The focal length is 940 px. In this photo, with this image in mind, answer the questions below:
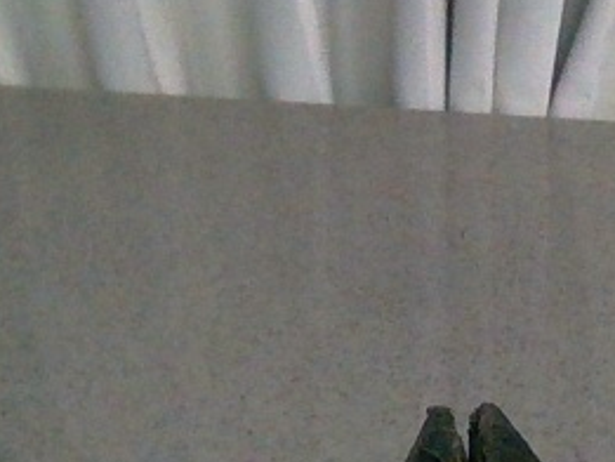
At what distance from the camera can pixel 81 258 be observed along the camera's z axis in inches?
21.78

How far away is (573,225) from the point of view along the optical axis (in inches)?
21.20

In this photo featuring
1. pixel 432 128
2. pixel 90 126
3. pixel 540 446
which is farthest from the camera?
pixel 90 126

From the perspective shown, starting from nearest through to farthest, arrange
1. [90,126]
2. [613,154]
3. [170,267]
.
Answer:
[170,267]
[613,154]
[90,126]

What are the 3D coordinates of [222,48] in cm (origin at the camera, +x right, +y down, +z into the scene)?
(-6.4, -14.0, 72.4)

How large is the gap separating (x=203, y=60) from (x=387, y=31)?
0.501 ft

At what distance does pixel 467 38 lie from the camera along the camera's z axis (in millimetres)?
632

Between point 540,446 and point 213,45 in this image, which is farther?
point 213,45

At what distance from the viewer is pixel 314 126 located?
2.195 feet

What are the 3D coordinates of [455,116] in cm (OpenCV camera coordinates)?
(10.6, -8.2, 66.4)

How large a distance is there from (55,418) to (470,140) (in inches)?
13.01

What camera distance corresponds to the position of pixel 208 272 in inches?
20.94

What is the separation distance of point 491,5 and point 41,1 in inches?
13.94

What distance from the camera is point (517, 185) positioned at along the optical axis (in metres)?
0.581

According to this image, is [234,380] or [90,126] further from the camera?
[90,126]

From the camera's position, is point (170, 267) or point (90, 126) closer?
point (170, 267)

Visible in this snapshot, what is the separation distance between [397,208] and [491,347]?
5.47 inches

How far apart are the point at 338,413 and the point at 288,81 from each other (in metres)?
0.339

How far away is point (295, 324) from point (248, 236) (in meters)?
0.090

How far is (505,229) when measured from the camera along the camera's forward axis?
1.773ft

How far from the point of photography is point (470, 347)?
1.502ft

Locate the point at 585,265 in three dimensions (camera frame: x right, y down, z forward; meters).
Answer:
(0.153, 0.019, 0.505)

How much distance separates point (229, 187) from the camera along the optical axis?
1.998 feet
